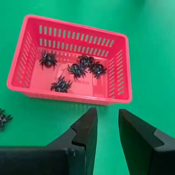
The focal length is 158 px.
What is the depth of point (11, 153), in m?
0.034
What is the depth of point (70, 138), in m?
0.064
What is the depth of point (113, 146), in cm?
23.3
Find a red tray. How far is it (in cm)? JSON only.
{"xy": [24, 68], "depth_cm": 21.2}
